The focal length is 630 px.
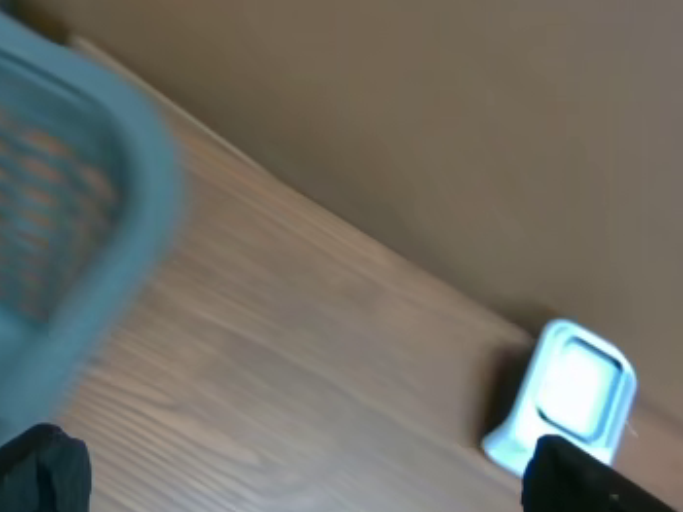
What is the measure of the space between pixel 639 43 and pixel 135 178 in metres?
0.35

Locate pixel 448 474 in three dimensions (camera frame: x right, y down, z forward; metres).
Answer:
(0.093, 0.192, 0.567)

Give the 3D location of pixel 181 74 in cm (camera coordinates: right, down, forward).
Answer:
(-16.7, -18.9, 64.4)

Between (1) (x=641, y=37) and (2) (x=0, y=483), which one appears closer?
(2) (x=0, y=483)

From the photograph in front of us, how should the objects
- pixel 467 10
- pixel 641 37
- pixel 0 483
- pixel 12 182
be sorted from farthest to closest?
pixel 467 10
pixel 641 37
pixel 12 182
pixel 0 483

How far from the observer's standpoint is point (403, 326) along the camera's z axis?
625 millimetres

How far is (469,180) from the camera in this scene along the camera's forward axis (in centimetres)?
58.5

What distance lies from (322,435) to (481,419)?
0.16 metres

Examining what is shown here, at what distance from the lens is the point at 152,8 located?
0.60 m

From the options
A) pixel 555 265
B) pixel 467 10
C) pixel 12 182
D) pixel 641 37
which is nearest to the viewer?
pixel 12 182

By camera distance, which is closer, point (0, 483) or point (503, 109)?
point (0, 483)

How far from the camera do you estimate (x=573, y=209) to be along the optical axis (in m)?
0.56

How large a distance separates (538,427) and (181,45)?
48.6cm

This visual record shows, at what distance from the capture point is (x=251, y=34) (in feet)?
1.87

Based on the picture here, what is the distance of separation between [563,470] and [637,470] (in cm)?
64.5

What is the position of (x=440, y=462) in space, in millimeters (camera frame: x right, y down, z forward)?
(86, 182, 569)

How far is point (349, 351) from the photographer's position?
587 millimetres

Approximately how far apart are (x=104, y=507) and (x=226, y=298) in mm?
197

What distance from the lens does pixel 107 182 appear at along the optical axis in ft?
0.96

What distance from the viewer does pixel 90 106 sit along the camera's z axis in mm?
277

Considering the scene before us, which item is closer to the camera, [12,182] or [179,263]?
[12,182]

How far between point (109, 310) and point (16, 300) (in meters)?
0.25

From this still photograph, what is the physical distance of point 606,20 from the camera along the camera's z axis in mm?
435
